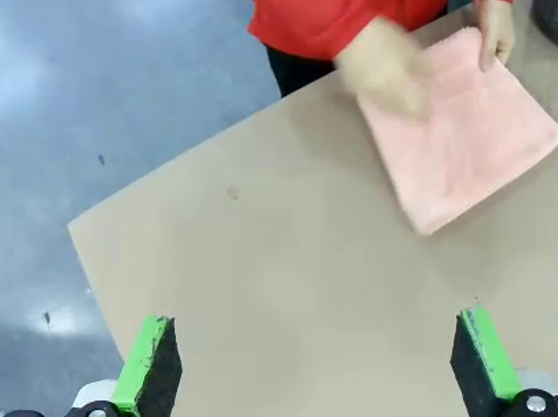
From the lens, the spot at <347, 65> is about 22.3 inches away.
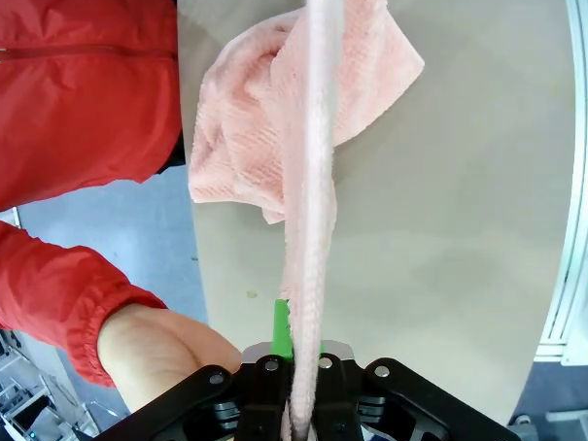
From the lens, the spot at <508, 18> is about 13.6 inches away.
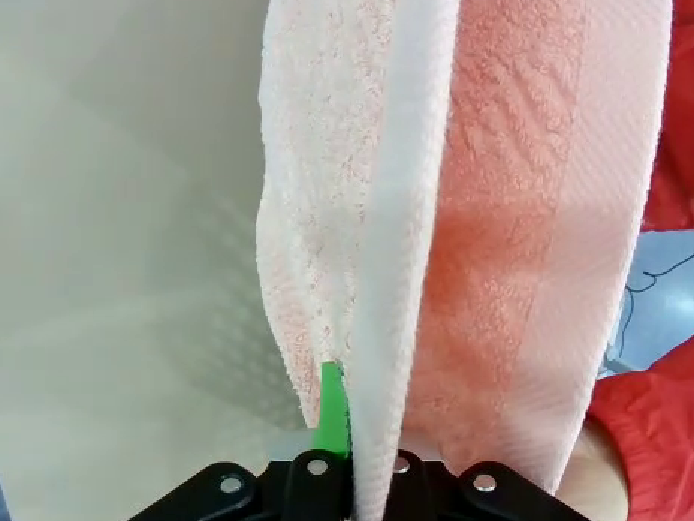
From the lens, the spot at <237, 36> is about 17.5 inches away.
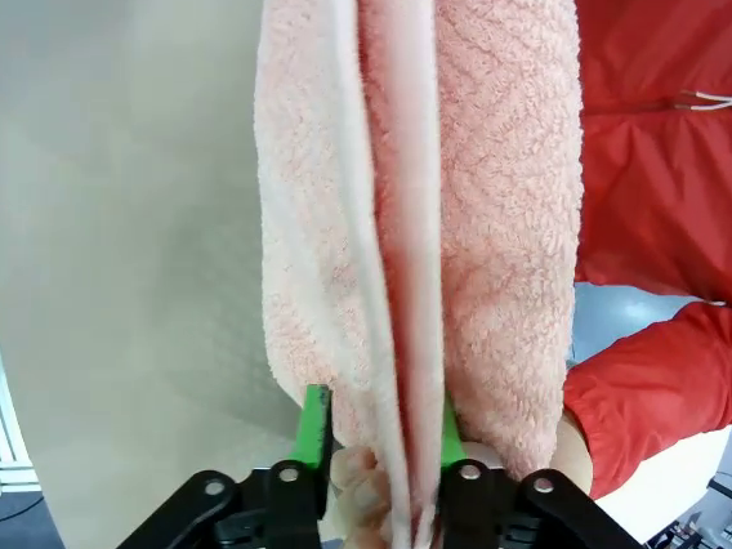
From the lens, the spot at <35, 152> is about 15.6 inches away.
